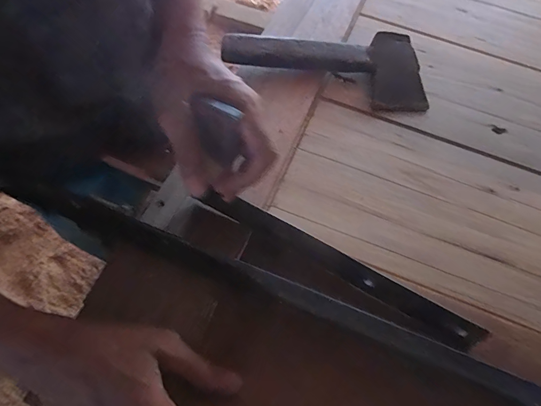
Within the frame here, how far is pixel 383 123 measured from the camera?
47.0 centimetres

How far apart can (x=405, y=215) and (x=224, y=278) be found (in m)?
0.205

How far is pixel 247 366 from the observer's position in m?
0.319

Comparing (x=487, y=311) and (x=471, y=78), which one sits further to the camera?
(x=471, y=78)

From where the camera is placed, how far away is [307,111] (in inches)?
18.40

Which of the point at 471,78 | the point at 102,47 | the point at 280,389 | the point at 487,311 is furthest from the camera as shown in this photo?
the point at 471,78

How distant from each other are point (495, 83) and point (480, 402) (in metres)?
0.412

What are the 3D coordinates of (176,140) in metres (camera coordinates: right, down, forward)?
(-0.076, -0.051, 0.303)

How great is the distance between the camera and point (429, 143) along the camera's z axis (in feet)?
1.506

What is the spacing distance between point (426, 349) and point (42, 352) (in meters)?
0.303

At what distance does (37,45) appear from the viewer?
216 millimetres

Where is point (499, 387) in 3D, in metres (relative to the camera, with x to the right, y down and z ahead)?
(0.189, 0.152, 0.309)

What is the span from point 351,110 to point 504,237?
8.97 inches

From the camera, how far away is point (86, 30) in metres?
0.229

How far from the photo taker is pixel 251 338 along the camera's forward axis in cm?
33.1

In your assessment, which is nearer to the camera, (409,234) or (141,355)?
(141,355)

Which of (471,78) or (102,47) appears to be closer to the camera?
(102,47)

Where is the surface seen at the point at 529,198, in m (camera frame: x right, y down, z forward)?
(0.292, -0.005, 0.422)

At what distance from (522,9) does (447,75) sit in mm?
224

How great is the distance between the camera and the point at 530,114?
48.8 cm

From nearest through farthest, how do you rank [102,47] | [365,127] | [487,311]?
[102,47]
[487,311]
[365,127]

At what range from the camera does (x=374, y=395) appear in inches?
12.47

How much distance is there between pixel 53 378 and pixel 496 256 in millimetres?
412
